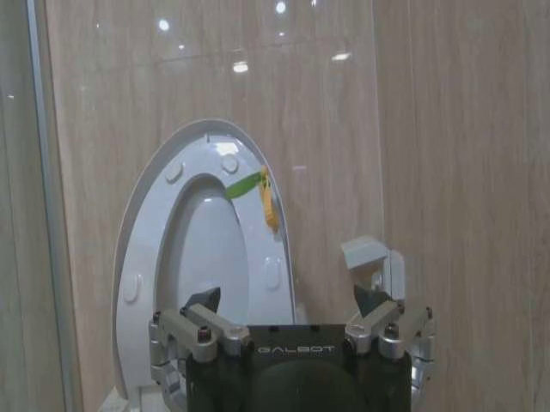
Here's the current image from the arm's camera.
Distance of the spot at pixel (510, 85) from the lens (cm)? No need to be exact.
About 35 cm.
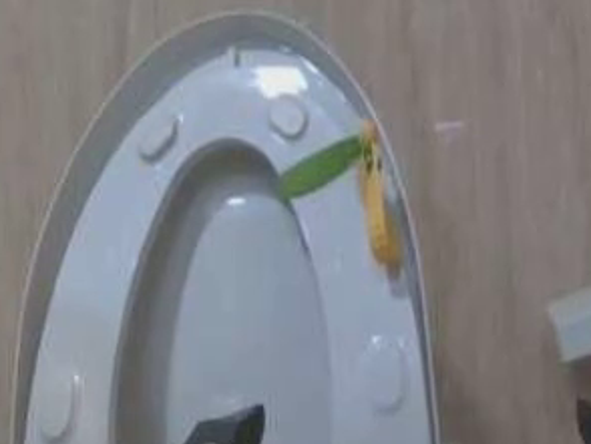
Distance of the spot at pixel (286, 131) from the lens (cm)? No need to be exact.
About 63 cm.
